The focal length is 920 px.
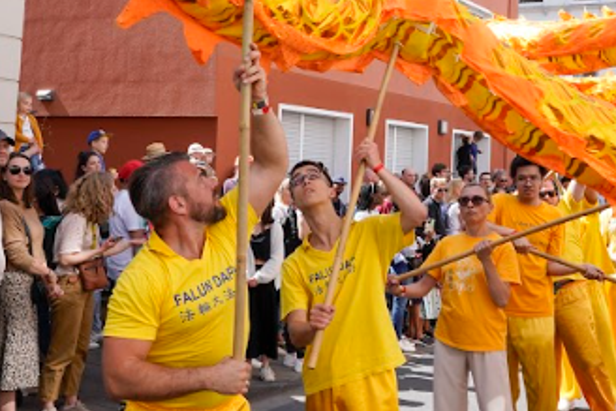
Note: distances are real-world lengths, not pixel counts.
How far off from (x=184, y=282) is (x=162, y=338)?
0.19m

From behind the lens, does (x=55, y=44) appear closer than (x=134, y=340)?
No

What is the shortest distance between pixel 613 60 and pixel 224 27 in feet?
6.91

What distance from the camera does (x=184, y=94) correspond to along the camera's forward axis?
11928mm

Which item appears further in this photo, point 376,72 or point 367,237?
point 376,72

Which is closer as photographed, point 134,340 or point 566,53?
point 134,340

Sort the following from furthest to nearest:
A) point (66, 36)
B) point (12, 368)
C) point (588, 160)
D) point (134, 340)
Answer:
point (66, 36)
point (12, 368)
point (588, 160)
point (134, 340)

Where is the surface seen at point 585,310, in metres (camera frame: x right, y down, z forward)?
(1.87, 0.71, 6.16)

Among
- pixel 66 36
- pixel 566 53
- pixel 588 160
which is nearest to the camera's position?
pixel 588 160

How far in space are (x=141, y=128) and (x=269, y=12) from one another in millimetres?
9482

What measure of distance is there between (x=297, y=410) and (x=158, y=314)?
455 cm

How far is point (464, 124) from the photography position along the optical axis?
17.8 m

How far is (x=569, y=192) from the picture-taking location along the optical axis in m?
7.44

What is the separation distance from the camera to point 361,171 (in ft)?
12.0

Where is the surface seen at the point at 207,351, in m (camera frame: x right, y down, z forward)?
(-0.32, 0.47, 3.14)

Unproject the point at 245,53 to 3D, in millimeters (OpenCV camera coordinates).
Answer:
(-201, -491, 2977)

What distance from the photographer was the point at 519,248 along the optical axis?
17.2ft

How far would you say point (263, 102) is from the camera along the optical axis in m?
3.34

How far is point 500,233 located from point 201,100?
727 cm

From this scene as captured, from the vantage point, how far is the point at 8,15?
26.3 feet

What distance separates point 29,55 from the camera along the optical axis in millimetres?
13707

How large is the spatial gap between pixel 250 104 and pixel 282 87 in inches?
369

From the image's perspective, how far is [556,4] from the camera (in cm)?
2926
